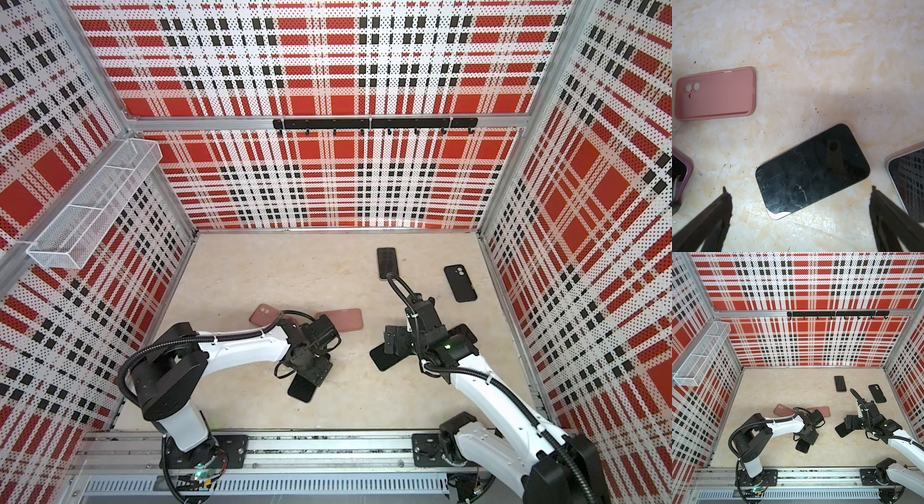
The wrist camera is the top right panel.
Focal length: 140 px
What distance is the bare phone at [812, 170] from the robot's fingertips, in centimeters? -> 9.5 cm
